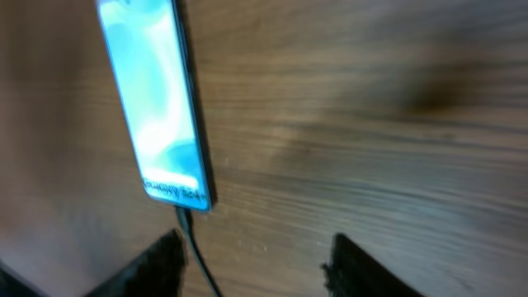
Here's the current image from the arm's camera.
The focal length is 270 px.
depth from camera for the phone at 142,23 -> 0.172 m.
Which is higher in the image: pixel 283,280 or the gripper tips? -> The gripper tips.
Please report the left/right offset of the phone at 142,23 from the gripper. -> Left 0.078 m.
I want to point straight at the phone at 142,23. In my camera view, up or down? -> Up.
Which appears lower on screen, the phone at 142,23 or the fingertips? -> The fingertips.
